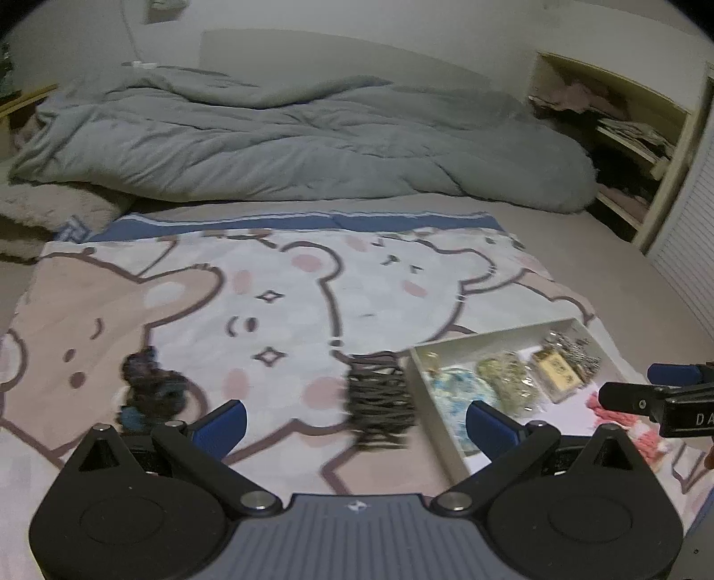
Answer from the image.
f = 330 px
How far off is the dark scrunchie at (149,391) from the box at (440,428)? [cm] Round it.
27 centimetres
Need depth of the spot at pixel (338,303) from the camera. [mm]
456 millimetres
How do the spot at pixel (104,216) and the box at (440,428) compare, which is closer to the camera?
The box at (440,428)
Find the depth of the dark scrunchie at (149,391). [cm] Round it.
26 centimetres
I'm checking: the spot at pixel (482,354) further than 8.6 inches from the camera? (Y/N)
Y
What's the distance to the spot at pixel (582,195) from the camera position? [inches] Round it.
38 inches
